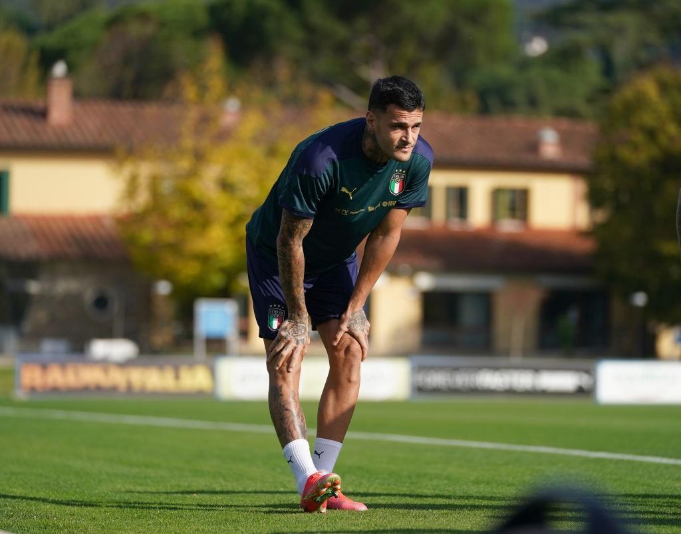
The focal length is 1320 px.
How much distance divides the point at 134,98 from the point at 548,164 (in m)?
22.3

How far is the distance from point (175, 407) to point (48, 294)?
27489 millimetres

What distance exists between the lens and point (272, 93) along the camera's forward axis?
196ft

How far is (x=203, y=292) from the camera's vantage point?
4472 cm

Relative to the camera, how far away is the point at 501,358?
4866 centimetres

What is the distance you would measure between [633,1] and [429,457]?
5540 centimetres

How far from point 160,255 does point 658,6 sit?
29849 mm

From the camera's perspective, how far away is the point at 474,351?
50844 mm

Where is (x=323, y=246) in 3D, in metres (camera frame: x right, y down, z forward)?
(-0.09, -0.10, 6.66)

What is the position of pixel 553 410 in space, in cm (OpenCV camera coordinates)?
(355, 240, 2200)

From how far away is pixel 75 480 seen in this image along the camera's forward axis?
8258mm

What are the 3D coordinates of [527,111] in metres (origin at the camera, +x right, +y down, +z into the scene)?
(9.41, -7.85, 66.56)

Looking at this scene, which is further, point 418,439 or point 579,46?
point 579,46

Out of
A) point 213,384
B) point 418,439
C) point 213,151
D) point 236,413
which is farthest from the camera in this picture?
point 213,151

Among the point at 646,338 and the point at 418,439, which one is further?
the point at 646,338

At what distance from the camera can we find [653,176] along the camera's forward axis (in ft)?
151

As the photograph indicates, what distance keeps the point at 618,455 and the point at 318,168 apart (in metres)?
4.65

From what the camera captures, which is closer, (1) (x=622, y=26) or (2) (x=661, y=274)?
(2) (x=661, y=274)

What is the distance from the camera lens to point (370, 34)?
202 ft

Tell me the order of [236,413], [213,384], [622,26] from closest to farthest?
1. [236,413]
2. [213,384]
3. [622,26]

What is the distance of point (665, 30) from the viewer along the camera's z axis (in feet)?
202

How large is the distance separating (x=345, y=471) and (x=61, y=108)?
141 feet

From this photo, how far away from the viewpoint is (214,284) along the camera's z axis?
43.9 m
